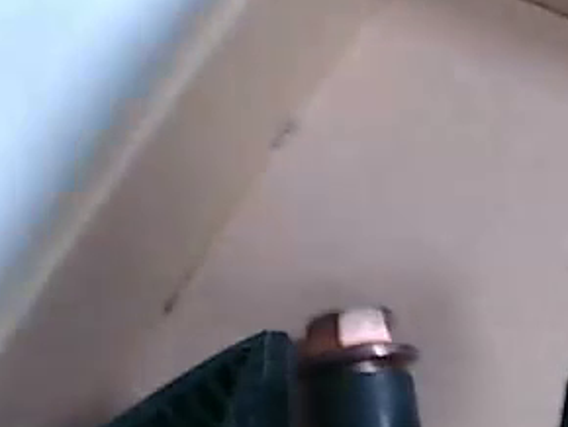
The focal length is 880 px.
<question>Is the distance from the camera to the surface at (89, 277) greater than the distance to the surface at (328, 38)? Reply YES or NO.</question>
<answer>NO</answer>
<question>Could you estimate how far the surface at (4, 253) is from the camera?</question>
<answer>I'd say 17.3 centimetres.</answer>
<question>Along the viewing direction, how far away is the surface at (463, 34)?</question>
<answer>It's 18.9 centimetres away.</answer>
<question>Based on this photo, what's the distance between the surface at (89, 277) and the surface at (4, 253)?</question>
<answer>Looks like 5.3 centimetres.</answer>
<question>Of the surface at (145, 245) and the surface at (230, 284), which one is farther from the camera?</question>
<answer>The surface at (230, 284) lies farther out.</answer>
